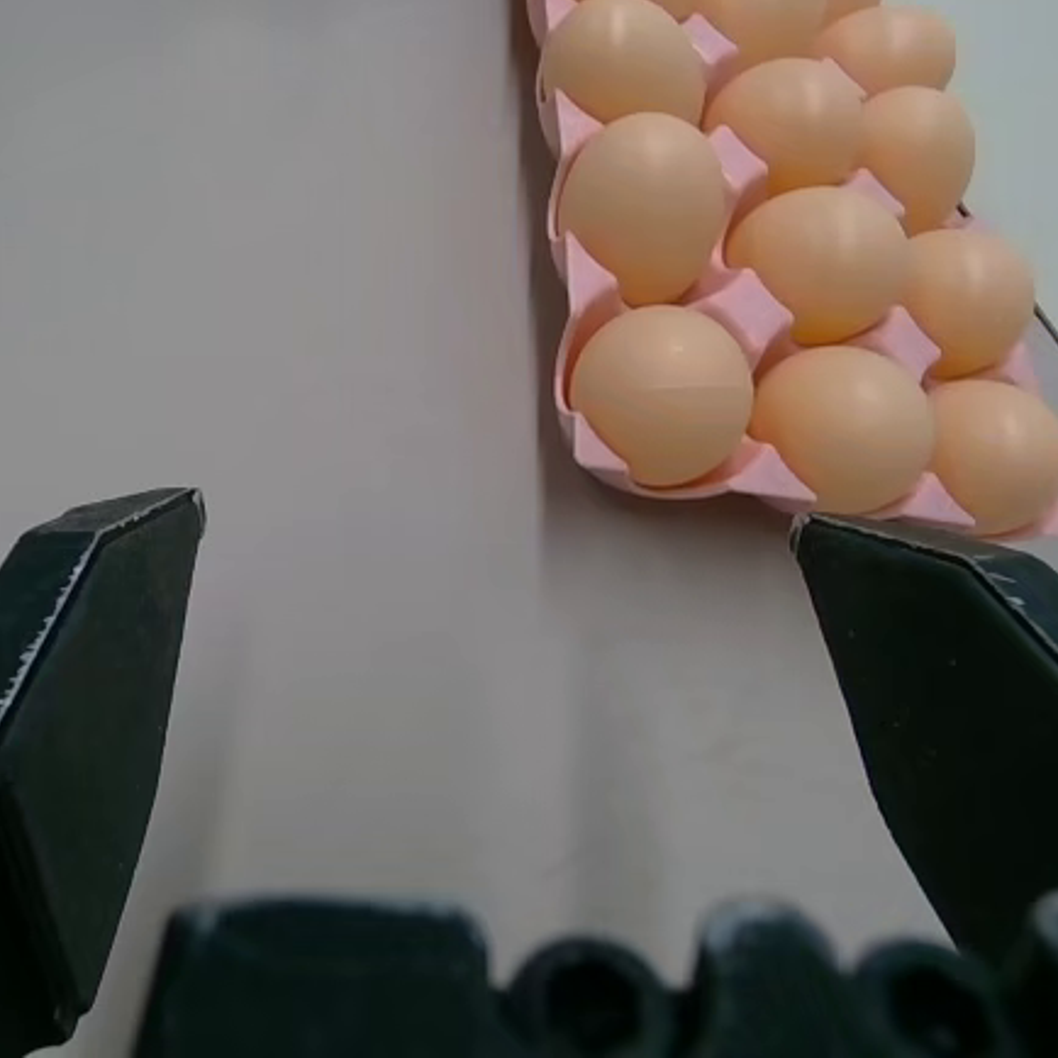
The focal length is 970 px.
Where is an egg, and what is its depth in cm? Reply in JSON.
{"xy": [661, 376], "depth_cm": 19.7}
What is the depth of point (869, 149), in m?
0.264
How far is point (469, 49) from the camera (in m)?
0.294
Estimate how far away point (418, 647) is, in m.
0.188
